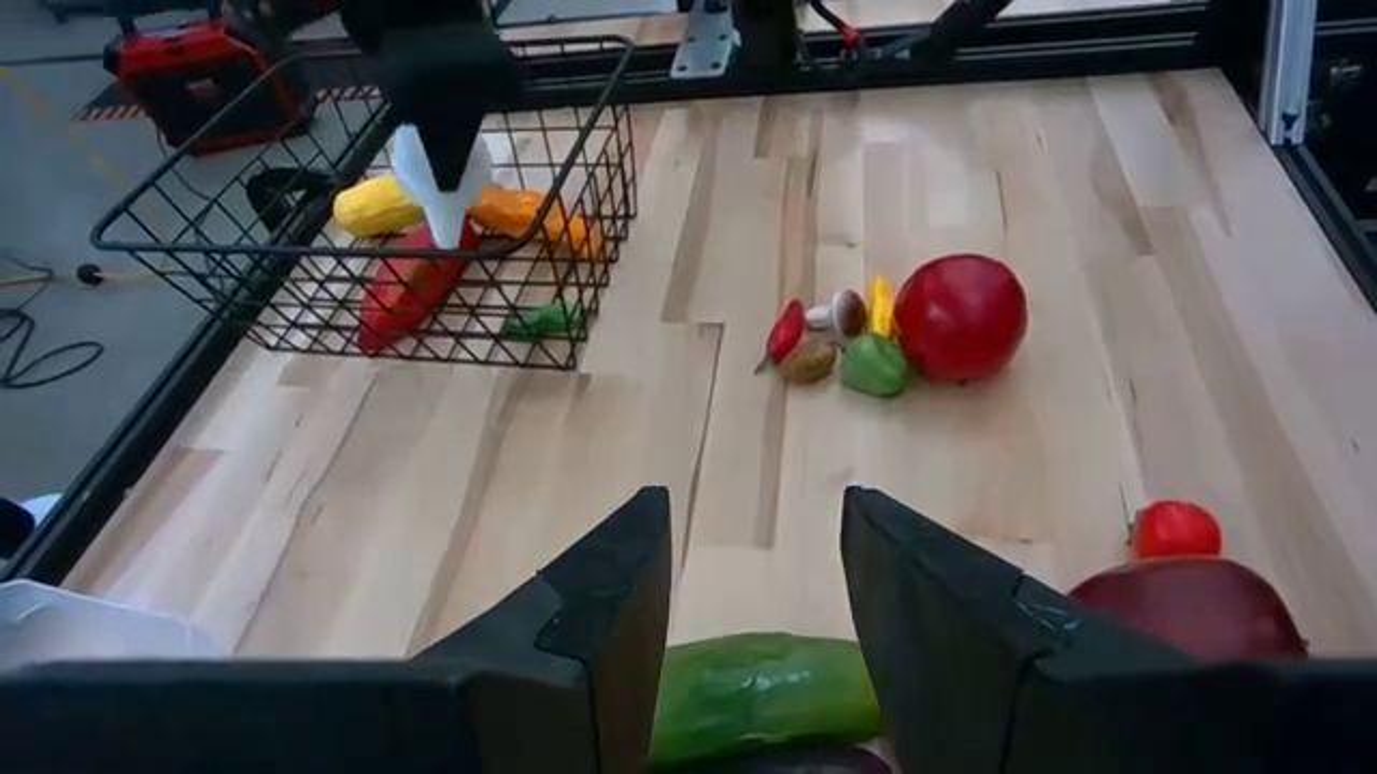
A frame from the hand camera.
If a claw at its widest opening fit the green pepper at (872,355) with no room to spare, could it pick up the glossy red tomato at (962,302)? no
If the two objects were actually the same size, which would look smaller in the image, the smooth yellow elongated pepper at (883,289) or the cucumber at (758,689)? the smooth yellow elongated pepper
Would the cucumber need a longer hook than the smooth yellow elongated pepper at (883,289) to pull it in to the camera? no
